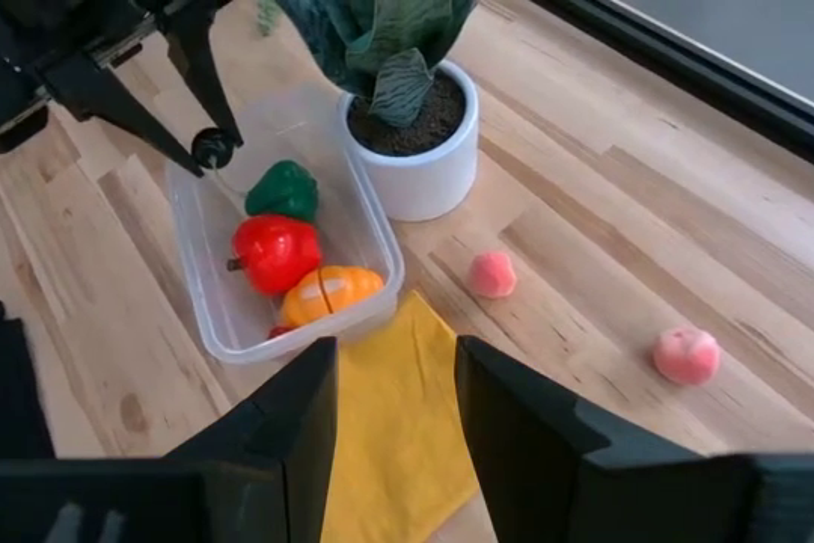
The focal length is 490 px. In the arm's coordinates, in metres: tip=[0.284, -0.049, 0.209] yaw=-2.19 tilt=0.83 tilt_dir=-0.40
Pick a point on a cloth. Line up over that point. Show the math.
Cloth: pixel (401, 477)
Spot straight below the gripper: (459, 452)
Gap right in the image ≈ -0.035 m
Gap up in the image ≈ -0.015 m
Image right, in the arm's axes = (cos(yaw), sin(yaw)) = (cos(-2.19), sin(-2.19)) = (-0.580, -0.814)
Image up, in the arm's axes = (-sin(yaw), cos(yaw)) = (0.814, -0.580)
Move = gap right · image right + gap up · image up = -0.035 · (-0.580, -0.814) + (-0.015) · (0.814, -0.580) = (0.008, 0.037) m
Goal = tip + move = (0.284, -0.049) + (0.008, 0.037) = (0.292, -0.012) m
Length of the move = √(0.008² + 0.037²) = 0.038 m
Already lined up (within 0.02 m)? 0.038 ≥ 0.02, so no
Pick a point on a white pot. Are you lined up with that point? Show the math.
White pot: pixel (422, 181)
Spot straight below the gripper: (459, 452)
Gap right in the image ≈ -0.006 m
Gap up in the image ≈ 0.164 m
Image right, in the arm's axes = (cos(yaw), sin(yaw)) = (cos(-2.19), sin(-2.19)) = (-0.580, -0.814)
Image up, in the arm's axes = (-sin(yaw), cos(yaw)) = (0.814, -0.580)
Move = gap right · image right + gap up · image up = -0.006 · (-0.580, -0.814) + 0.164 · (0.814, -0.580) = (0.137, -0.090) m
Goal = tip + move = (0.284, -0.049) + (0.137, -0.090) = (0.421, -0.139) m
Length of the move = √(0.137² + (-0.090)²) = 0.164 m
Lined up (within 0.02 m)? 0.164 ≥ 0.02, so no
